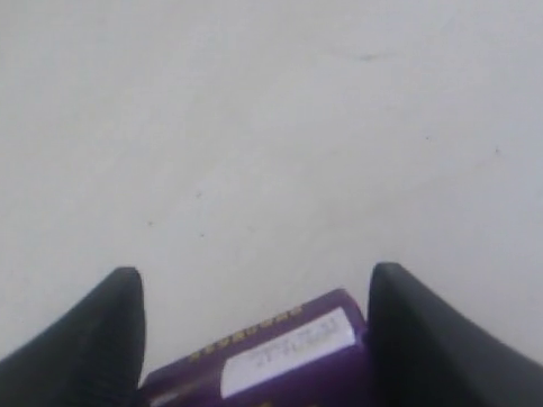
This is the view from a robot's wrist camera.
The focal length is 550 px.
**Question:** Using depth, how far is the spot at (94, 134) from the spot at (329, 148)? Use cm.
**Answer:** Around 7.4 cm, point to point.

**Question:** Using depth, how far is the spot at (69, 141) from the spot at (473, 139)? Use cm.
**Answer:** Around 12.2 cm, point to point.

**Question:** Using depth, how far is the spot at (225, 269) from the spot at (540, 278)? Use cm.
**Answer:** Around 8.9 cm, point to point.

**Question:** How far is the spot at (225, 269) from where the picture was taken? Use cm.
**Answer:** Somewhere near 16.7 cm.

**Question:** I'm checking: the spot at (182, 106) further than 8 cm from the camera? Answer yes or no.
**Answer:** yes

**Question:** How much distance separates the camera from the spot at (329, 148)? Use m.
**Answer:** Roughly 0.165 m from the viewpoint.

